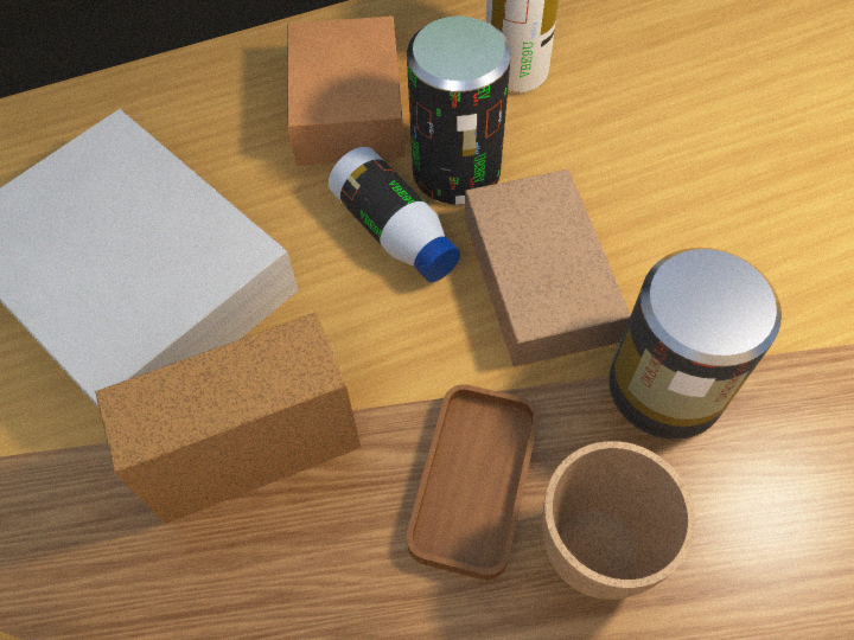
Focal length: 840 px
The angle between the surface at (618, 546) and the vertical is 90°.
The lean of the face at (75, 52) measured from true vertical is 0°.
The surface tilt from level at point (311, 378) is 0°.
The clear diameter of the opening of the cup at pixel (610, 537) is 3 in.
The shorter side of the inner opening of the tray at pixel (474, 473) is 2 in.
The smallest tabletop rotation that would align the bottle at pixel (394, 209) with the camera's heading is 36°.
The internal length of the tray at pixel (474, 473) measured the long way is 4 in.
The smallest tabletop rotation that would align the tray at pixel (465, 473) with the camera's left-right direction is 75°.
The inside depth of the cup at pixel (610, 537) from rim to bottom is 3 in.
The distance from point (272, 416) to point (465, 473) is 5 in.
